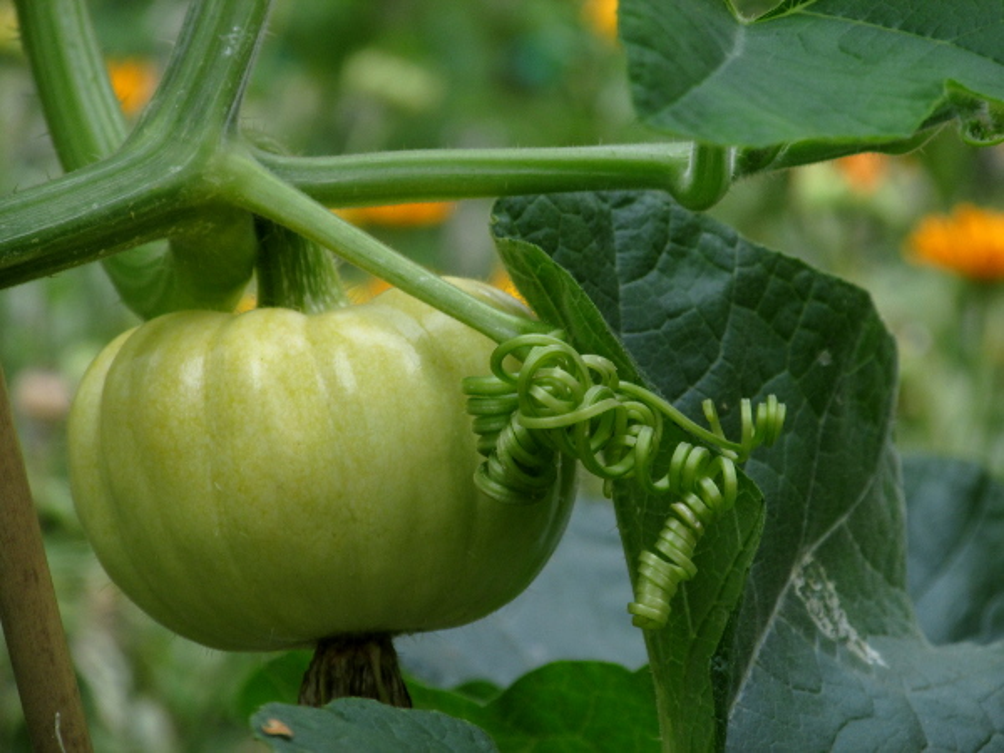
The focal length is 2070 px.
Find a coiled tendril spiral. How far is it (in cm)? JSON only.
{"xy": [608, 449], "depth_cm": 40.8}
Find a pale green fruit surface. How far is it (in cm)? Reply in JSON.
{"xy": [300, 477], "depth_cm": 40.9}
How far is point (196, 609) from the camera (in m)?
0.428
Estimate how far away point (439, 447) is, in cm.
41.7
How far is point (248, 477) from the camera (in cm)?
41.0
